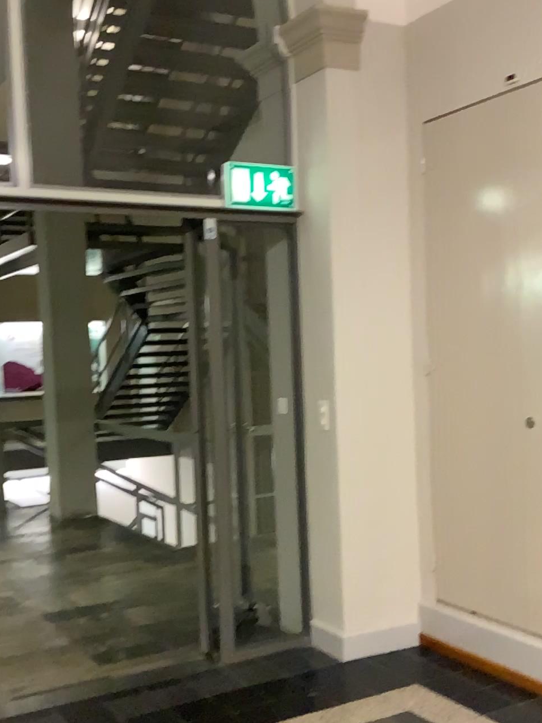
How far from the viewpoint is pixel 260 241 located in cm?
470

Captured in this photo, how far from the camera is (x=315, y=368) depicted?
14.0 feet

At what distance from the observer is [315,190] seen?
4232 mm

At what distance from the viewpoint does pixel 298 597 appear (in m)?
4.61

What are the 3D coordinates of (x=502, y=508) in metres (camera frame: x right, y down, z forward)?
(1.01, 0.64, 3.90)

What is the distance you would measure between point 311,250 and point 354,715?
2.07 m

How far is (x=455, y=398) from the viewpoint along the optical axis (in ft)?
13.6

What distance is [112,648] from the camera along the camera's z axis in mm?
4509

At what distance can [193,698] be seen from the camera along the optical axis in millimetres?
3804

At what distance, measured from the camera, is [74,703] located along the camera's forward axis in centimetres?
379

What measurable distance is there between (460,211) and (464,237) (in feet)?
0.39

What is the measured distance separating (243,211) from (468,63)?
119 centimetres

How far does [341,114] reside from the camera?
13.7ft

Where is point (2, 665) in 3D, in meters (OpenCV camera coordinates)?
(-1.29, 1.46, 4.29)

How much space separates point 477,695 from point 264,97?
3022mm

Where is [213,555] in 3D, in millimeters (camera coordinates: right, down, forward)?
(-272, 926, 4284)

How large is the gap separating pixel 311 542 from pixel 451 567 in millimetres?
682
